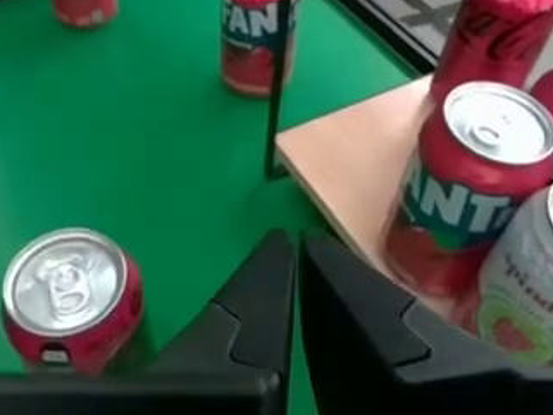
Of the spot at column 316, row 283 and the spot at column 354, row 126, the camera is farther from the spot at column 354, row 126.
Looking through the camera, the spot at column 507, row 267 is about twenty-six centimetres away.
From where the picture was taken, the spot at column 529, row 307 is about twenty-six centimetres away.
